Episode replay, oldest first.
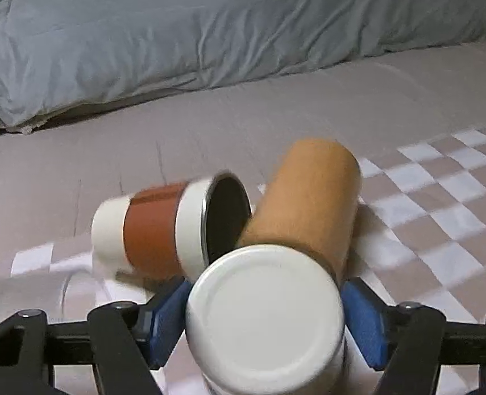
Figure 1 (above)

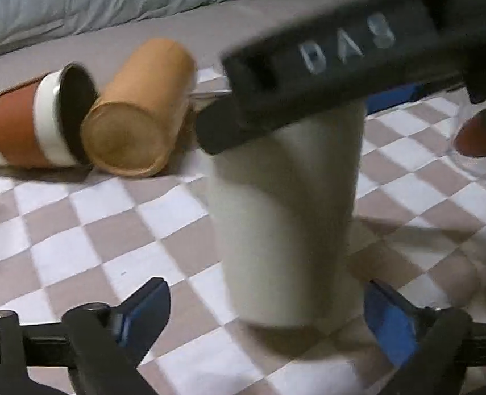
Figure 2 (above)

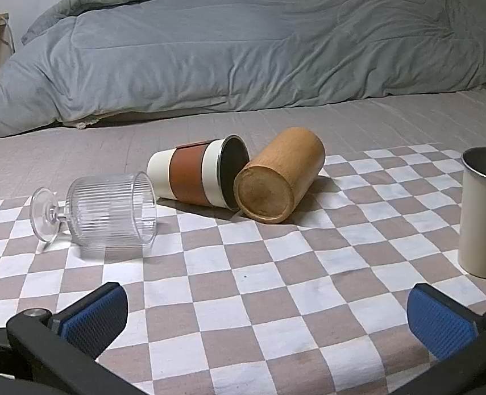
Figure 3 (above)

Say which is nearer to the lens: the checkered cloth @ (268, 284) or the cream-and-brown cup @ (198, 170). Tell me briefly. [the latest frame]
The checkered cloth is nearer.

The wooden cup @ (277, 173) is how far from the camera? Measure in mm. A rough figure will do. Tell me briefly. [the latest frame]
Somewhere near 414mm.

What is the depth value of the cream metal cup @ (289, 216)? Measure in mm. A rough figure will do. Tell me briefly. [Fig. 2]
Roughly 141mm from the viewpoint.

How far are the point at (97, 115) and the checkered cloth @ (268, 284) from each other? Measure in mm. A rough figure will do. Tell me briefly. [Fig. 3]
Approximately 803mm.

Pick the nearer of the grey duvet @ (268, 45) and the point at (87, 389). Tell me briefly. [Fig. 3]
The point at (87, 389) is nearer the lens.

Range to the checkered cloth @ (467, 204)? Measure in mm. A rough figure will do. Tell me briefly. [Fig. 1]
It's 338mm away.

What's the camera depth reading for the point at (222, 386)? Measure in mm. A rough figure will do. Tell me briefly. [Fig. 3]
Estimated at 260mm.

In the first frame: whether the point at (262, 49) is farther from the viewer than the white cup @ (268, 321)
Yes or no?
Yes

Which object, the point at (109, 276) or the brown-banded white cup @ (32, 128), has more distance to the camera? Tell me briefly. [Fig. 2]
My answer is the brown-banded white cup @ (32, 128).

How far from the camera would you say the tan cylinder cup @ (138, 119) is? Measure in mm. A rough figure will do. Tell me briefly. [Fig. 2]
The tan cylinder cup @ (138, 119) sits about 279mm away.

